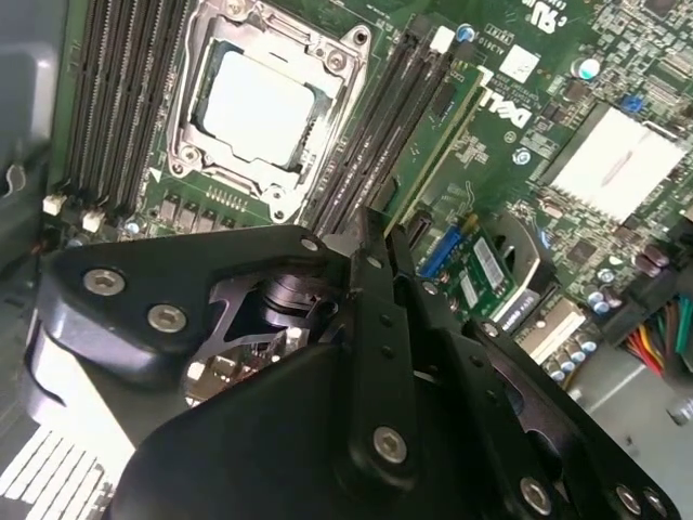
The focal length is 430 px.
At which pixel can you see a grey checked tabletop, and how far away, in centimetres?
This image doesn't seem to have a grey checked tabletop in it.

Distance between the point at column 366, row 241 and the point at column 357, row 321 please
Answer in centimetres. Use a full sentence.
Going straight from the point at column 366, row 241 to the point at column 357, row 321 covers 5.4 cm.

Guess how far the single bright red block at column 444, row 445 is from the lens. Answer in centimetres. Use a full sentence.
I can't tell, because I don't see any single bright red block.

